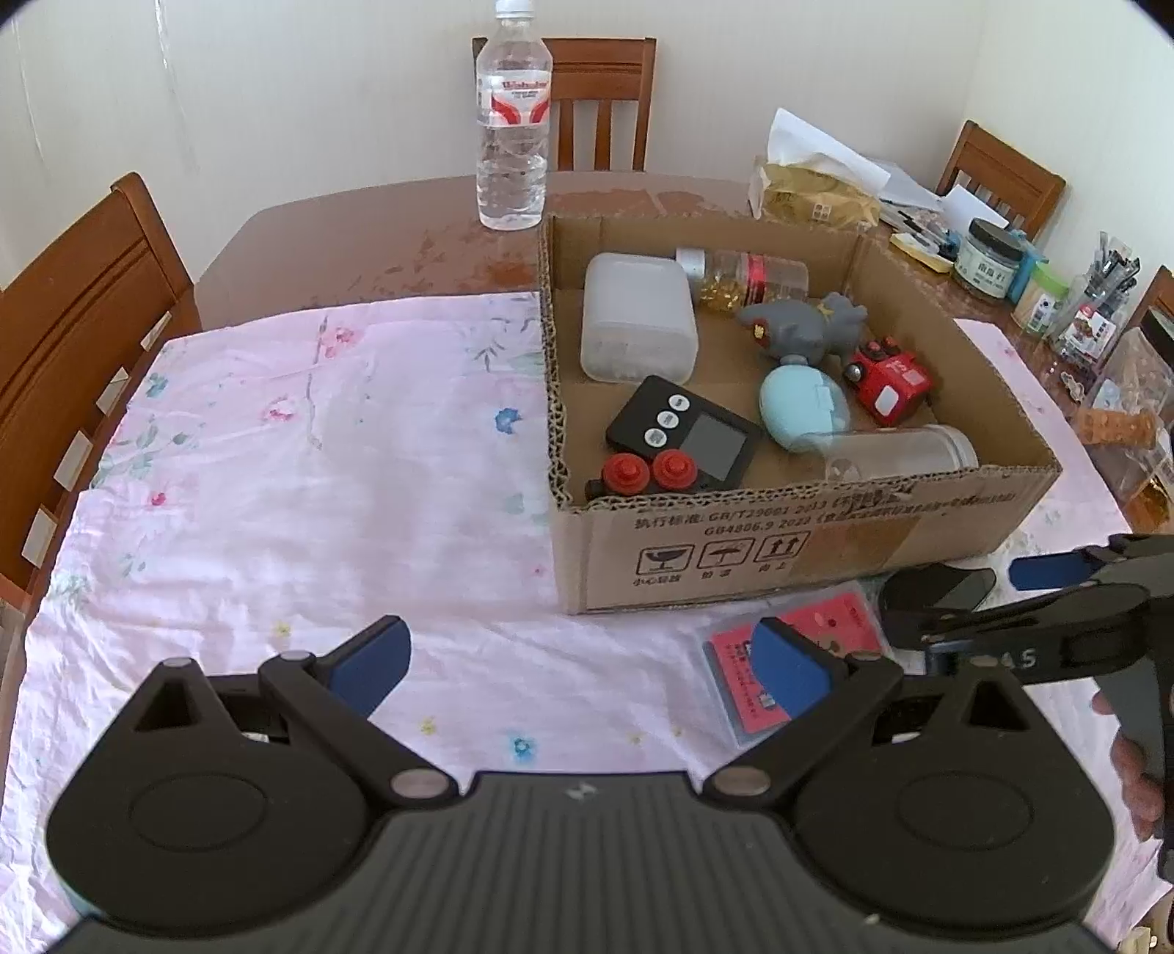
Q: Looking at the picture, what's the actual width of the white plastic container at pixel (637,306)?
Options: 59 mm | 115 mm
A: 59 mm
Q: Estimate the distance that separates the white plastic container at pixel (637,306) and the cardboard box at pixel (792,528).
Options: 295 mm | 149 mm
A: 149 mm
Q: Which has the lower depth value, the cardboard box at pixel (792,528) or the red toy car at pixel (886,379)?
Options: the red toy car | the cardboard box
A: the cardboard box
